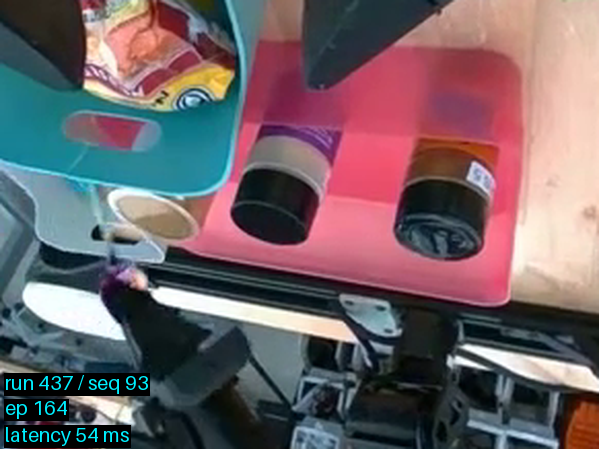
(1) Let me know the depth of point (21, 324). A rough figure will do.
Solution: 3731 millimeters
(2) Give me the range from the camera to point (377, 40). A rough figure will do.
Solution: 83 millimeters
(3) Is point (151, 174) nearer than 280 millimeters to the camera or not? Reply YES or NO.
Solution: NO
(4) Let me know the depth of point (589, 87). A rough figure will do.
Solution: 366 millimeters
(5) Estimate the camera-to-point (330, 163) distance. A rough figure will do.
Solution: 376 millimeters
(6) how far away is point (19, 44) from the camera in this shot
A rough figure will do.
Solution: 82 millimeters
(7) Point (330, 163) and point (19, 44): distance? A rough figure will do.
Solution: 299 millimeters
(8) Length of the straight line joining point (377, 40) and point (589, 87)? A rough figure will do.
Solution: 323 millimeters
